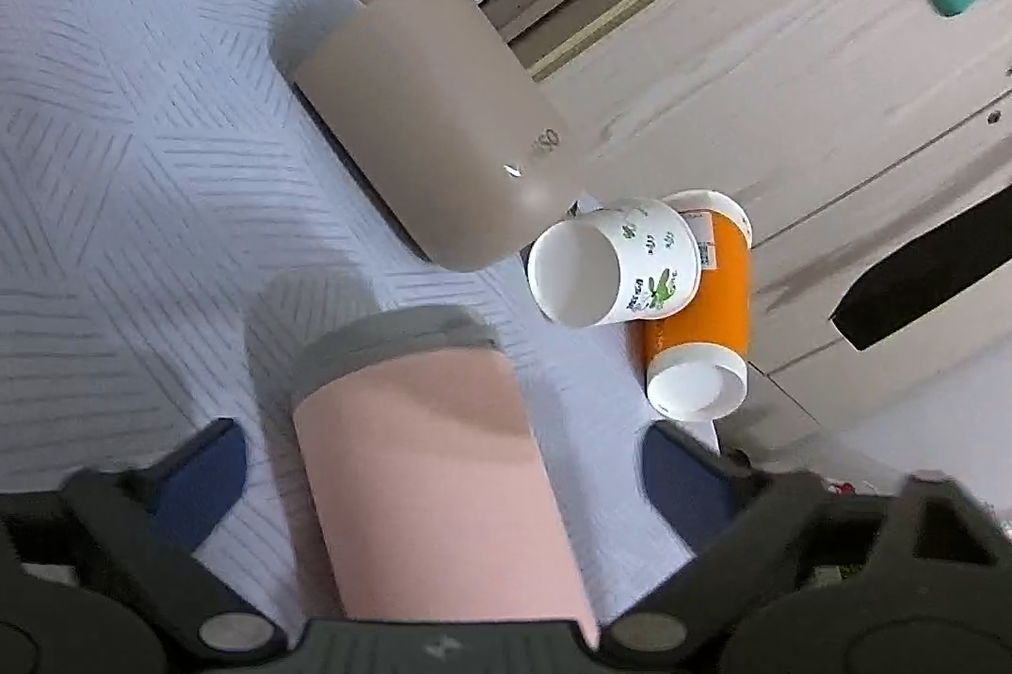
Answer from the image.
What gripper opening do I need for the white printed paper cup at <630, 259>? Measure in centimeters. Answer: 5.6 centimetres.
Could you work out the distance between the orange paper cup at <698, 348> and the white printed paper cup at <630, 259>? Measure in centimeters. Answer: 9.0 centimetres.
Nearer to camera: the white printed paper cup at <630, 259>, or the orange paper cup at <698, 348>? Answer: The white printed paper cup.
